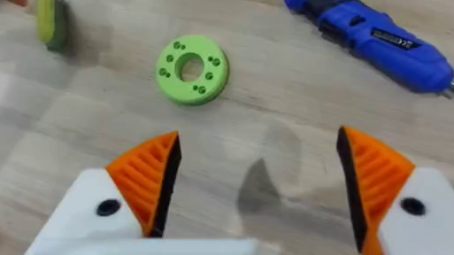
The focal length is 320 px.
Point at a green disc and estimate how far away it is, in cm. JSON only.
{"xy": [196, 91], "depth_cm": 39.5}
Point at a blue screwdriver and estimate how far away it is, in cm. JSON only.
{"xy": [359, 27], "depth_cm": 35.9}
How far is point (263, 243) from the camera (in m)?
0.368
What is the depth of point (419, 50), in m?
0.344
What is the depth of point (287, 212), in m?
0.370
